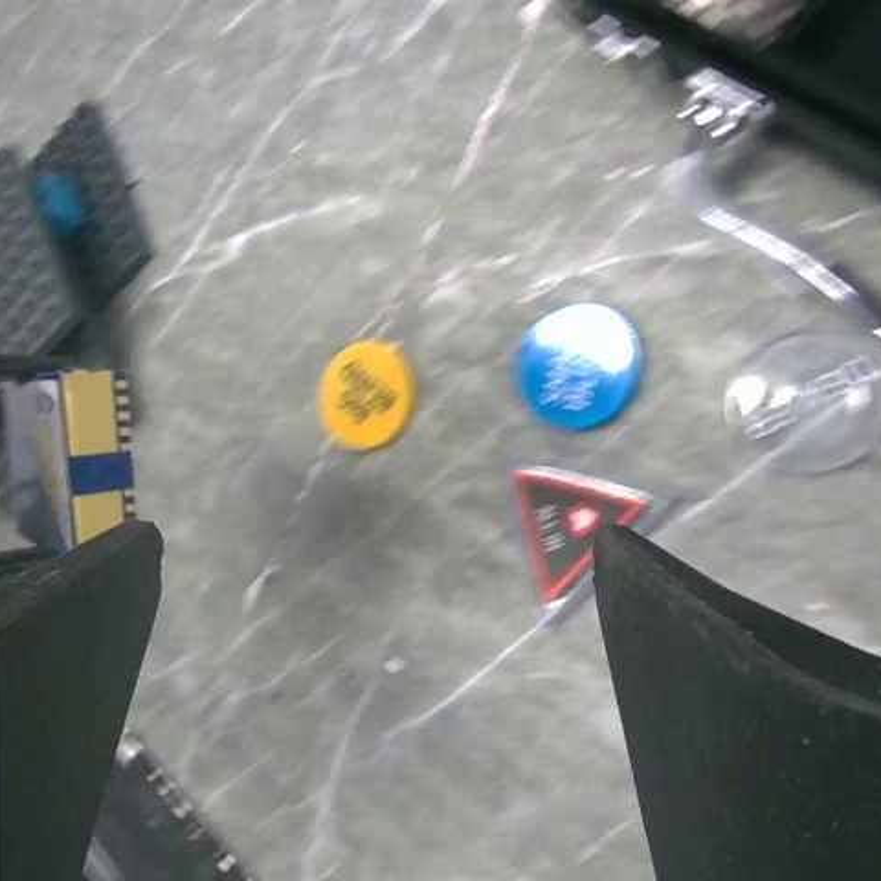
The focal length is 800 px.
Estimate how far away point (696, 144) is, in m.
0.30
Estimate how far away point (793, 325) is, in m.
0.28
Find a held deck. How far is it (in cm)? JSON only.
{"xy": [85, 459], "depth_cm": 25.5}
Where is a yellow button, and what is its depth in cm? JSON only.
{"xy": [368, 393], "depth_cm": 36.9}
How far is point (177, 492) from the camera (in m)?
0.44
